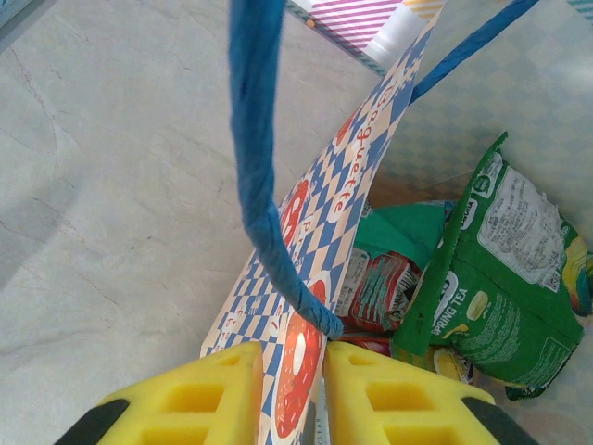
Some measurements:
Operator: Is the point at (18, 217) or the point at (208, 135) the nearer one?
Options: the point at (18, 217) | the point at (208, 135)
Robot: the point at (18, 217)
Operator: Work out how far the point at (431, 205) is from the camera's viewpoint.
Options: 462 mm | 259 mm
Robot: 259 mm
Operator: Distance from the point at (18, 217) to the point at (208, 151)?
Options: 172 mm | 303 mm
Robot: 172 mm
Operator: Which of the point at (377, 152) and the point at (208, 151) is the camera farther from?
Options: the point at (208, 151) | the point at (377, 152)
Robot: the point at (208, 151)
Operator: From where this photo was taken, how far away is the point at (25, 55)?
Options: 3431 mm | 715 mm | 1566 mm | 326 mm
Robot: 326 mm
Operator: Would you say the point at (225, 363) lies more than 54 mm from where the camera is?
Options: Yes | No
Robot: Yes
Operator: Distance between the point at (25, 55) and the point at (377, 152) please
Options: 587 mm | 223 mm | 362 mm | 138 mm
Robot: 362 mm
